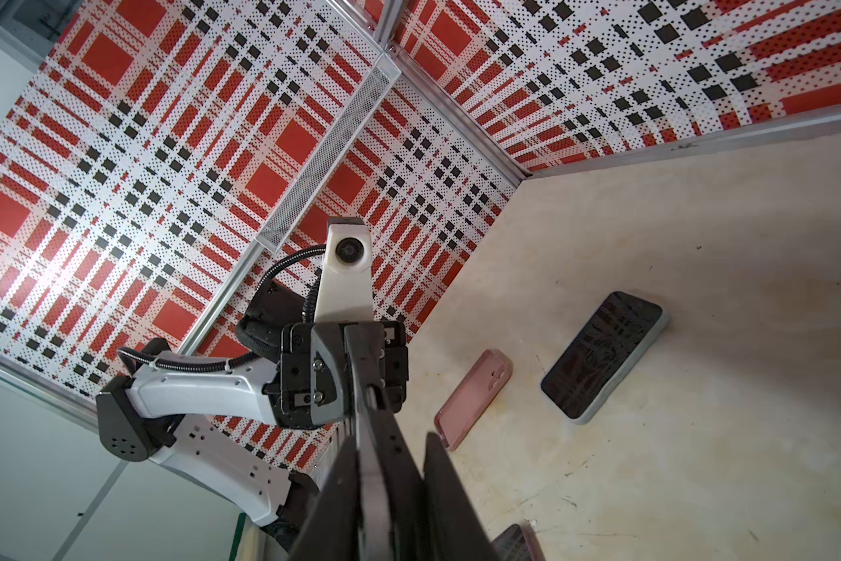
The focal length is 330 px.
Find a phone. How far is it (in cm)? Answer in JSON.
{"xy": [629, 321], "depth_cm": 36.4}
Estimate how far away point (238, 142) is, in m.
0.74
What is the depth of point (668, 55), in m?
0.42
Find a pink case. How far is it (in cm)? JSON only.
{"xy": [490, 372], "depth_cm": 51.2}
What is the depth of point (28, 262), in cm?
70.1
